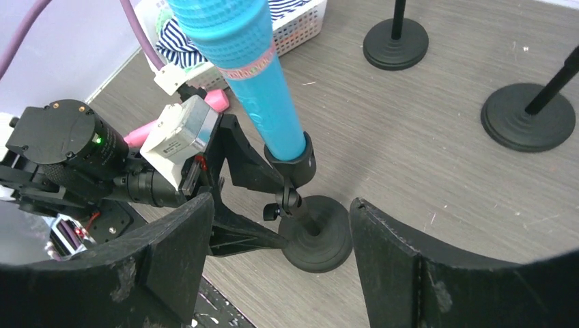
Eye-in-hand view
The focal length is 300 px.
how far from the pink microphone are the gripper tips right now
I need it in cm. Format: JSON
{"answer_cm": 42.5}
